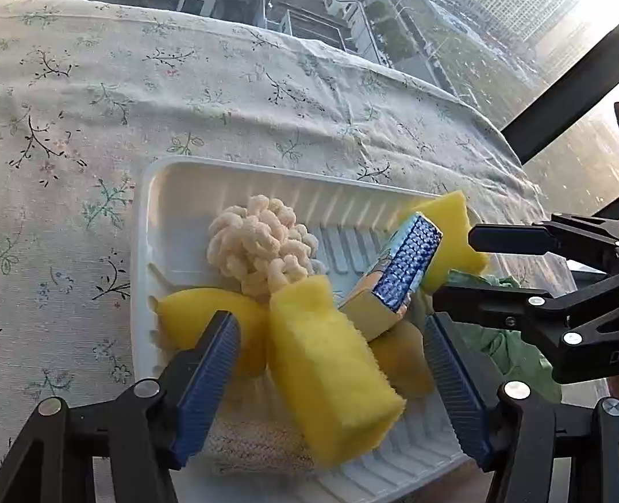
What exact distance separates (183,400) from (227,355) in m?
0.031

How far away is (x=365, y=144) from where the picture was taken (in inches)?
12.31

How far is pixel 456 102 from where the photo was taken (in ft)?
1.508

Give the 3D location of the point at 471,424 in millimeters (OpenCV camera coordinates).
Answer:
(37, 41, 69)

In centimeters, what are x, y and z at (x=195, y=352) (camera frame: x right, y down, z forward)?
(-3.3, 2.9, 9.5)

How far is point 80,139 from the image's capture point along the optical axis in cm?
18.6

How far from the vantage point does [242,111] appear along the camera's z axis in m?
0.257

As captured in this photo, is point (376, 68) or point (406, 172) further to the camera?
point (376, 68)

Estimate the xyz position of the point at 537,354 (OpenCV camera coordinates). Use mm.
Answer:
(152, 73, 198)

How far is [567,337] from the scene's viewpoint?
0.328ft

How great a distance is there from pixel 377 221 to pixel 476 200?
0.175m

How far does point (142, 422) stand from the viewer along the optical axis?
0.066m

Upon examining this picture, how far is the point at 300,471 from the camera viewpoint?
146 mm

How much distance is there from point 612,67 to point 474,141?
57.3 centimetres

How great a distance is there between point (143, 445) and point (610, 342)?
0.478 ft

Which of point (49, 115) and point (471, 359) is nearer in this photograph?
point (471, 359)

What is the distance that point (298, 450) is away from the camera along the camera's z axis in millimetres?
145

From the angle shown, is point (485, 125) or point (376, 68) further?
point (485, 125)

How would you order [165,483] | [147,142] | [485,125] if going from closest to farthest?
[165,483] < [147,142] < [485,125]

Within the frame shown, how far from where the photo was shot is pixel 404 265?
0.610 feet

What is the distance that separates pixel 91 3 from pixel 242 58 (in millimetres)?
178

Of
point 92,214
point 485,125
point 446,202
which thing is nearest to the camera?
point 92,214

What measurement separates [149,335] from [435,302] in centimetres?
12.7
